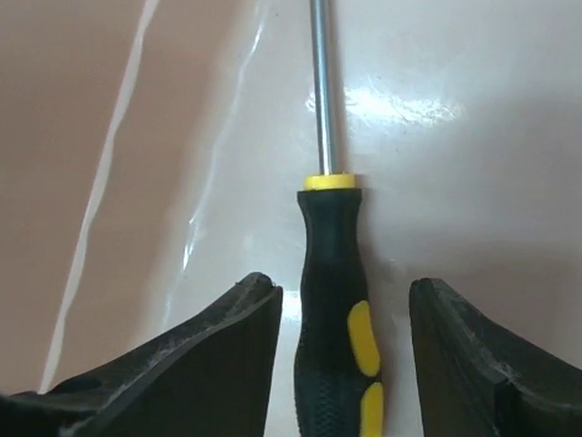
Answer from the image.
[request] i need the depth for the spot at pixel 330,397
[reply] 164 mm
[request] i need the depth for the salmon-pink bin at 576,108
[reply] 154 mm
[request] i need the depth for the screwdriver at 334,332
[reply] 167 mm
[request] i need the depth for the spot at pixel 200,5
[reply] 166 mm
